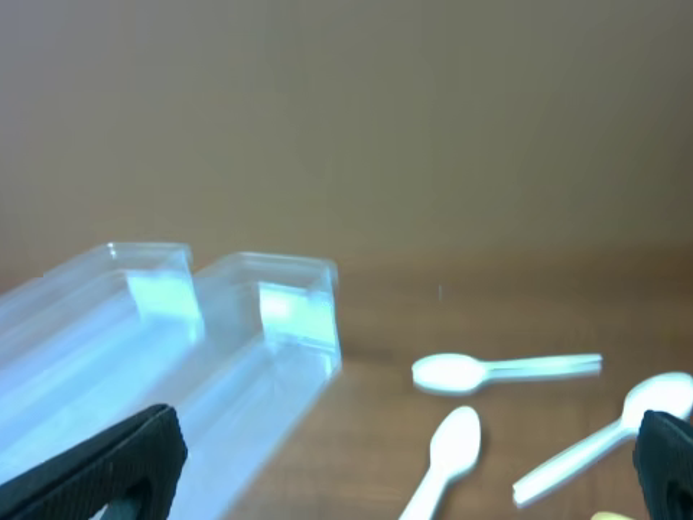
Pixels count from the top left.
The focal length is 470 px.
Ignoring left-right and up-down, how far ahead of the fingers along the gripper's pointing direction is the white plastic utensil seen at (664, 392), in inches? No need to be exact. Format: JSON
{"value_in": 8}

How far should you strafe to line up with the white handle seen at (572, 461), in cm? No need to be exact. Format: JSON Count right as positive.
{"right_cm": 11}

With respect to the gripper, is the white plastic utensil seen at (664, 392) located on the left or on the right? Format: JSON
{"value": "right"}

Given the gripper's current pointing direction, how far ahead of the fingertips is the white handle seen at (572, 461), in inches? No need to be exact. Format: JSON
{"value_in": 7}

